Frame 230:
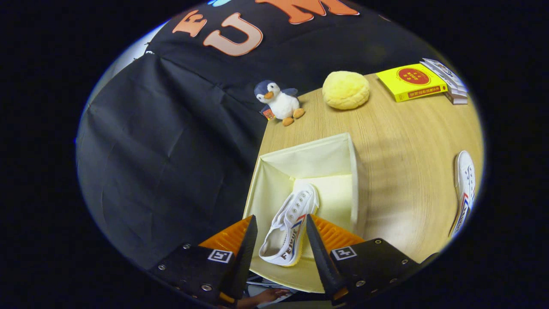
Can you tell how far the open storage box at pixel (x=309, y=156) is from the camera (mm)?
Depth: 236 millimetres.
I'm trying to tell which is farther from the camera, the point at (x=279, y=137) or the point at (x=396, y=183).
The point at (x=279, y=137), by depth.
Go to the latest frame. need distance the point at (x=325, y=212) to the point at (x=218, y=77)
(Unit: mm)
The distance is about 946 millimetres.
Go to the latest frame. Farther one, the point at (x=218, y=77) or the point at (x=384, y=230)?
The point at (x=218, y=77) is the farther one.
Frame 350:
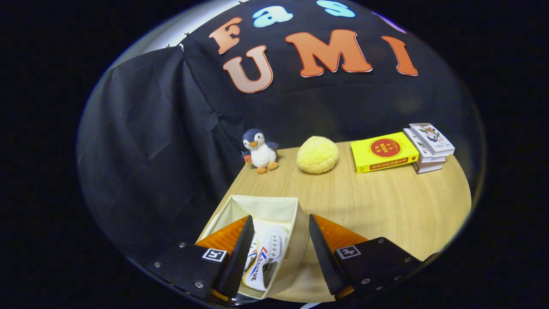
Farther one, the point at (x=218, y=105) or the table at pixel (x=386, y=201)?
I'd go with the point at (x=218, y=105).
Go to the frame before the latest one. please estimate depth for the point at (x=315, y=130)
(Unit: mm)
I'd say 458 millimetres.
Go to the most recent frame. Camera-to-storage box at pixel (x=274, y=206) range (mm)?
Approximately 288 millimetres.
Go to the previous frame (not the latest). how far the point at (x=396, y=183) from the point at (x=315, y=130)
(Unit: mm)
About 322 millimetres, straight-line.
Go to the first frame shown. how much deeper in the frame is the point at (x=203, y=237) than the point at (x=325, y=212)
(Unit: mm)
Roughly 374 millimetres.
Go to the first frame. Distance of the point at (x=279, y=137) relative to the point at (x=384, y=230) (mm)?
526 millimetres
